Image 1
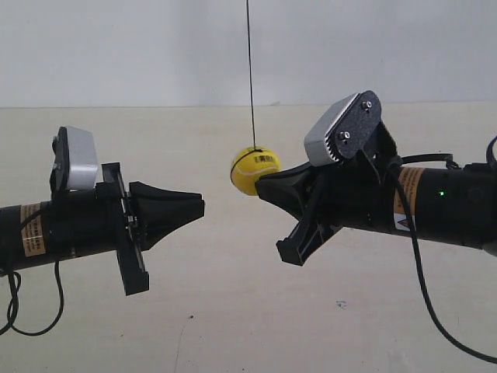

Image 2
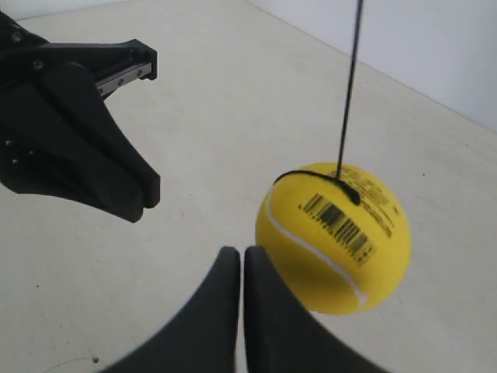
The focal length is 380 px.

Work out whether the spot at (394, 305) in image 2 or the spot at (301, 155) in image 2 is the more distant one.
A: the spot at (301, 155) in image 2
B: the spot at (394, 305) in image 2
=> A: the spot at (301, 155) in image 2
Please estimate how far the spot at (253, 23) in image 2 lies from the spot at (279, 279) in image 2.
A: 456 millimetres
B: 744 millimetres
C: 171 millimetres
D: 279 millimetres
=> B: 744 millimetres
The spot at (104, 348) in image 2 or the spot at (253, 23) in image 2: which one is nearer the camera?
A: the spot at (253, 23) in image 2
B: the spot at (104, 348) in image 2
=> B: the spot at (104, 348) in image 2
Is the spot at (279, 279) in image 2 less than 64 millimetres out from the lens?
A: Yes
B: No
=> B: No
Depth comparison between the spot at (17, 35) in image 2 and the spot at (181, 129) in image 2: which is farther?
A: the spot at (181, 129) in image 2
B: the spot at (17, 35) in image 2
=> A: the spot at (181, 129) in image 2
